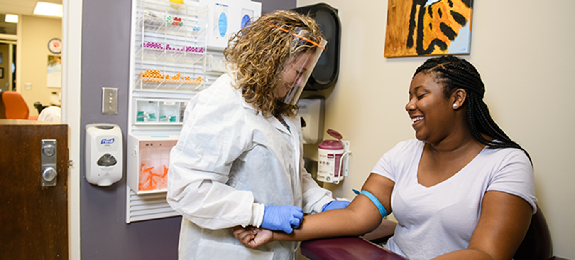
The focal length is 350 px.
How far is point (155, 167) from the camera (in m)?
1.98
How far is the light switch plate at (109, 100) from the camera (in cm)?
202.0
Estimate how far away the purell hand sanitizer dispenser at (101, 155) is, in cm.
190.3
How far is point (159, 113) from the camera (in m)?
2.11
